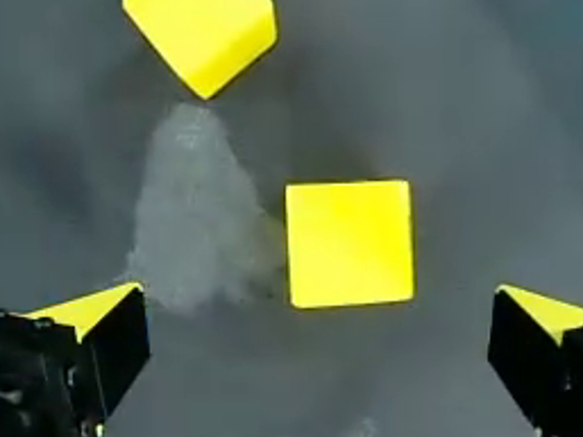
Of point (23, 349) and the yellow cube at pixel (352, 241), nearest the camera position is point (23, 349).
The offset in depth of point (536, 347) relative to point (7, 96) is -5.4 centimeters.
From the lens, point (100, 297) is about 10.5 centimeters away.
